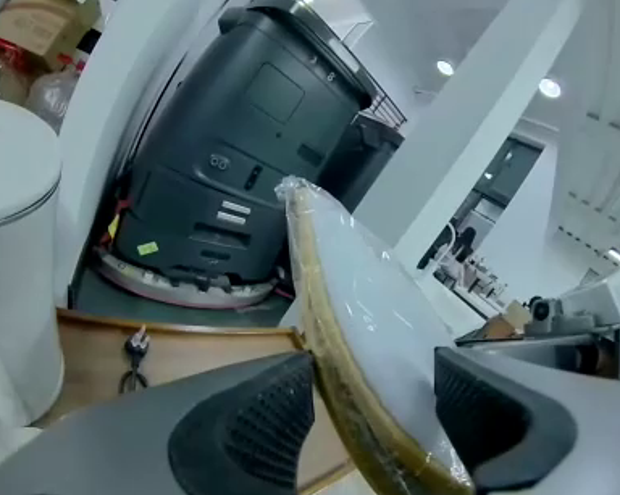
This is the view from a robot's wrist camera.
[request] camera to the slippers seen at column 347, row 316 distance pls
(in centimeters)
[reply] approximately 10.0 cm
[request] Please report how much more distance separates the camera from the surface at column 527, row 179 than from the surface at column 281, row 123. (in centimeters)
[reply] approximately 331.7 cm
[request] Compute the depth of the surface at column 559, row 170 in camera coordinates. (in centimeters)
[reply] approximately 195.1 cm
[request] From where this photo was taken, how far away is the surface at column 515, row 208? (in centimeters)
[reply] approximately 417.3 cm
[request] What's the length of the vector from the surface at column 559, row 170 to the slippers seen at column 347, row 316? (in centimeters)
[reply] approximately 374.4 cm
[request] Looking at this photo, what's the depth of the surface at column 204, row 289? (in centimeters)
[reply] approximately 88.2 cm
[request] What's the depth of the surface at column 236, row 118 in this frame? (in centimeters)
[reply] approximately 64.9 cm
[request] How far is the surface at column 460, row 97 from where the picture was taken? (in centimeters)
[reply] approximately 64.1 cm
